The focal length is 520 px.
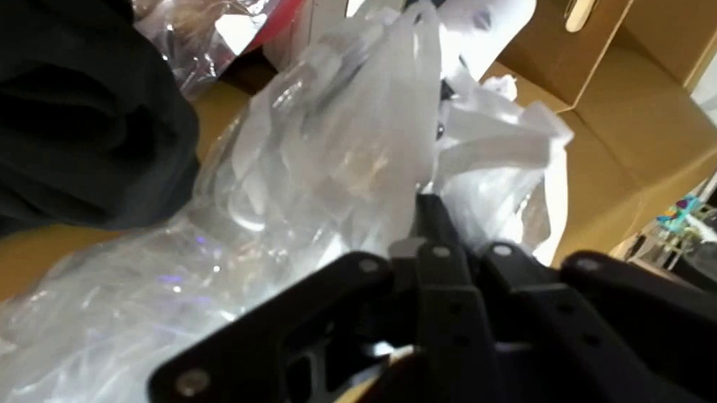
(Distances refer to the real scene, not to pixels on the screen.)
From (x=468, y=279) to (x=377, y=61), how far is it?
9.1 centimetres

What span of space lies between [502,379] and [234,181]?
0.135 metres

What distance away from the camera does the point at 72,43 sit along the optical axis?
30.2cm

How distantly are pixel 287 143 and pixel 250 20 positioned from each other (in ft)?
1.301

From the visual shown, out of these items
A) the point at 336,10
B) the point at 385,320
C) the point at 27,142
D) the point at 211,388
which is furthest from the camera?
the point at 336,10

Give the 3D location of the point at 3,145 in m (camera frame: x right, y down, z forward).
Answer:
(-0.203, -0.032, 0.296)

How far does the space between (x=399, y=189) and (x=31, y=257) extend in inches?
13.37

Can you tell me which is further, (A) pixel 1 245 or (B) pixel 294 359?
(A) pixel 1 245

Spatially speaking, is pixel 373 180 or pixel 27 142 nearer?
pixel 373 180

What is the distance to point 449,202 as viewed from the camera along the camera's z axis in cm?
16.6

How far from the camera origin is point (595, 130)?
0.771 meters

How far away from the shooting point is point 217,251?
0.193 m

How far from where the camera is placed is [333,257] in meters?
0.181

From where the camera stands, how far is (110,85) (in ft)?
1.071

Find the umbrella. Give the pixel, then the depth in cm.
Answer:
(348, 144), 18.0 cm

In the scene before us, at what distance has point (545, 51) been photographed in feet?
2.568

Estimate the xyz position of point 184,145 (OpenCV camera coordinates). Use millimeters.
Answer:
(-129, -41, 385)

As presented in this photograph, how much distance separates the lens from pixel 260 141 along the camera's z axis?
0.620 ft
